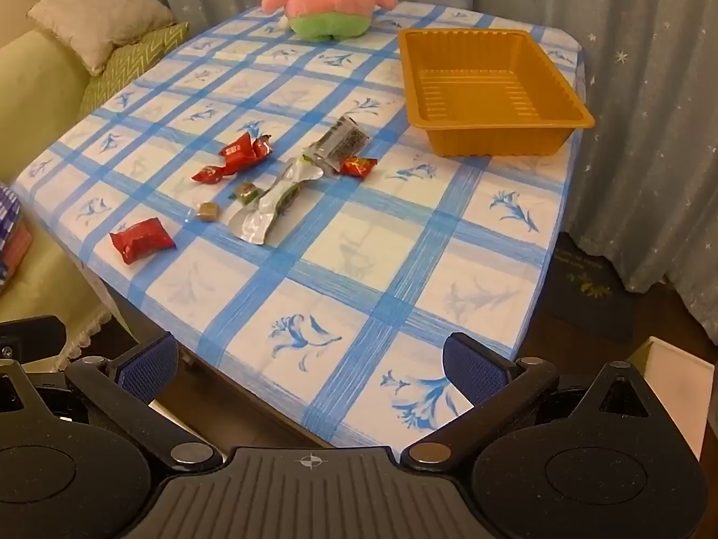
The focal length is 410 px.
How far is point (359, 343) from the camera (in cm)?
32.0
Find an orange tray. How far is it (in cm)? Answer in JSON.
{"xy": [485, 91], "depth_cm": 53.2}
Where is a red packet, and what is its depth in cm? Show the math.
Location: (143, 238)
Opposite edges: (136, 223), (148, 255)
Size in pixels = sqrt((148 - 136)^2 + (255 - 223)^2) = 34 px
True size: about 3.7 cm
Depth = focal length * true size / size in pixels = 410 * 3.7 / 34 = 44.6 cm
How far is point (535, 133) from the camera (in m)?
0.40
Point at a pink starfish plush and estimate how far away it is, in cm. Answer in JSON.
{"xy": [325, 0], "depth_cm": 63.7}
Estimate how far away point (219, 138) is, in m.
0.56
